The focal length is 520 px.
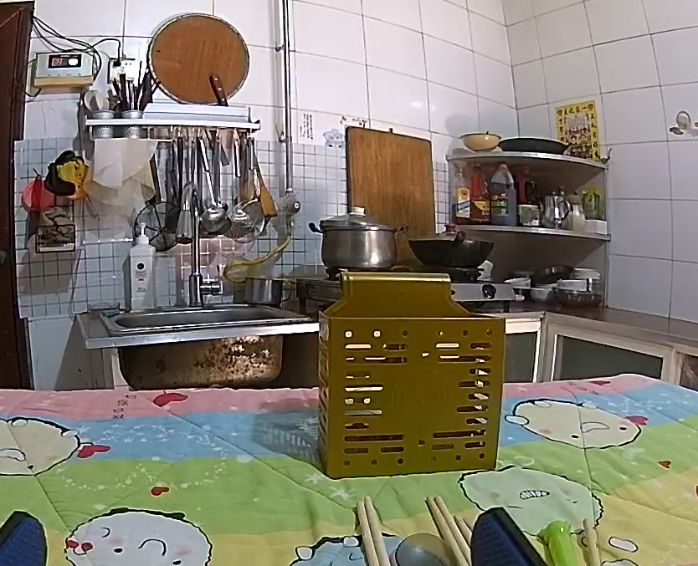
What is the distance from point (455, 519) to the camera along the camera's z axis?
0.319 m

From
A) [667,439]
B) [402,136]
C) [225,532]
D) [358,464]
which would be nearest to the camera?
[225,532]

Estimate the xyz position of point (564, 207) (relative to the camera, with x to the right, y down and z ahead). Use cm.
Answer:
(93.5, -34.9, 209.4)

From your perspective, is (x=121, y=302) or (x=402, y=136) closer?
(x=121, y=302)

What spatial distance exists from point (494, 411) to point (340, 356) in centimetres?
14.2

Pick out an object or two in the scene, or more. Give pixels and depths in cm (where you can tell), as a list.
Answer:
- sink (201,320)
- mustard-yellow slotted utensil holder (409,384): 40.4 cm
- green-handled utensil (558,540): 28.1 cm
- quilt-covered table (171,474): 37.2 cm

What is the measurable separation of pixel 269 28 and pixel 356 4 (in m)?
0.456

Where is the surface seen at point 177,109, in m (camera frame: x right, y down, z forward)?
(-0.545, -0.600, 1.610)

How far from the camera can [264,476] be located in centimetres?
38.0

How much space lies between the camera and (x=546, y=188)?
2236 millimetres

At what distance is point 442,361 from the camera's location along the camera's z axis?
40.8 cm

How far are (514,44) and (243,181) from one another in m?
1.771

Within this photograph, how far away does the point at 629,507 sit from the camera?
33.1cm

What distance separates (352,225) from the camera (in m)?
1.600

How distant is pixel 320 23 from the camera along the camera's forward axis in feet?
6.378

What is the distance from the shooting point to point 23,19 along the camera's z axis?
1351 millimetres

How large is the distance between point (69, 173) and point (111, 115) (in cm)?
27.6

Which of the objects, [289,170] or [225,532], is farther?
[289,170]
